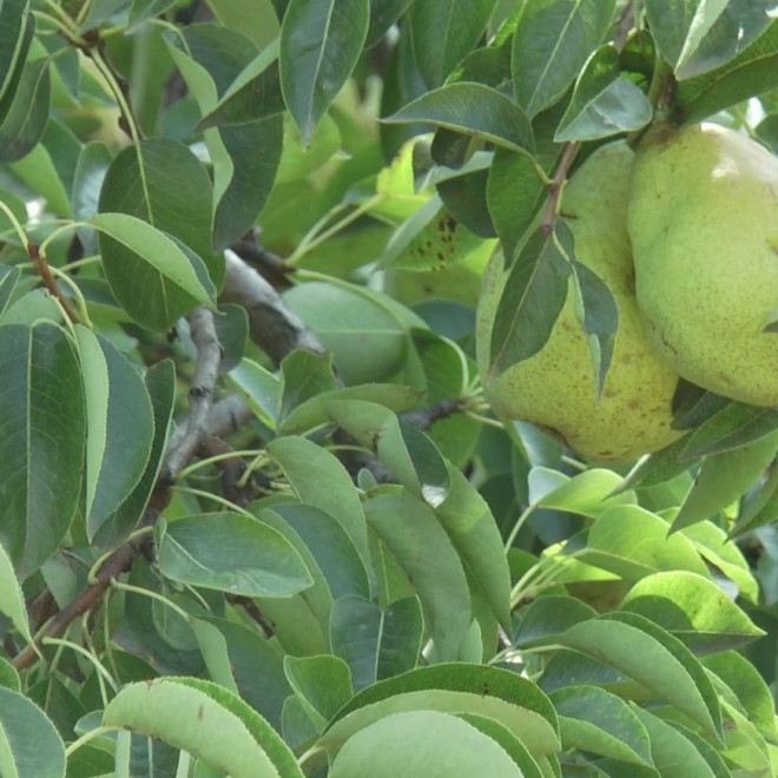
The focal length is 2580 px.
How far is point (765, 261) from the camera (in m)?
0.731
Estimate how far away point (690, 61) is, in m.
0.718
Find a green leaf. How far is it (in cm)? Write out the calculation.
Pixel: (455, 698)
Opposite edges: (349, 700), (552, 705)
Span in pixels = √((552 − 349)² + (705 − 700)²) = 203 px
Physical span ≈ 5.3 cm
Distance = focal length × physical span / span in pixels = 2580 × 5.3 / 203 = 67.4 cm
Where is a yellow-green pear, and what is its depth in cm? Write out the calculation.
Pixel: (568, 348)
Opposite edges: (589, 157), (589, 459)
Span in pixels = 459 − 157 = 302 px
Physical span ≈ 9.2 cm
Distance = focal length × physical span / span in pixels = 2580 × 9.2 / 302 = 78.6 cm
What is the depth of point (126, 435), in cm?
72.9
